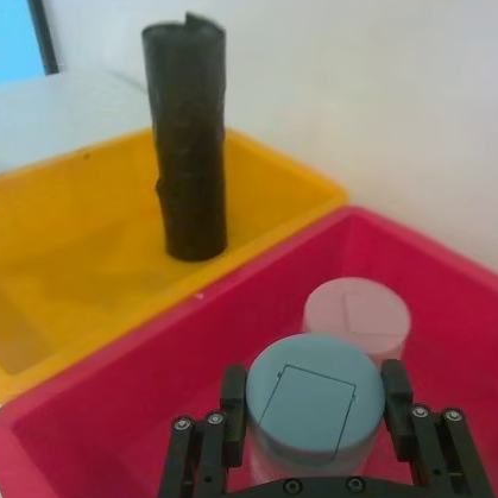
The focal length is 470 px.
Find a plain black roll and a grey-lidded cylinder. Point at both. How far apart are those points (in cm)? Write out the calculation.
Plain black roll: pixel (191, 138), depth ~ 29.1 cm
Grey-lidded cylinder: pixel (309, 399), depth ~ 15.6 cm
Offset in the image plane ~ 14.4 cm
Depth offset = 29.1 - 15.6 = 13.5 cm
Total distance = sqrt(offset in the image plane**2 + depth offset**2) = sqrt(14.4**2 + 13.5**2) = 19.7 cm
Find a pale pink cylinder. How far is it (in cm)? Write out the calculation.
Pixel: (354, 322)
Edges: (310, 293), (407, 335)
Size in pixels = sqrt((407 - 310)**2 + (335 - 293)**2) = 106 px
Real size ~ 4.9 cm
Depth = focal length * real size / size in pixels = 470 * 4.9 / 106 = 21.7 cm
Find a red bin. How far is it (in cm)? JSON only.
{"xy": [483, 309], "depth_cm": 27.1}
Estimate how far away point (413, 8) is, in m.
0.32
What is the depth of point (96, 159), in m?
0.35
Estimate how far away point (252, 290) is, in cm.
26.3
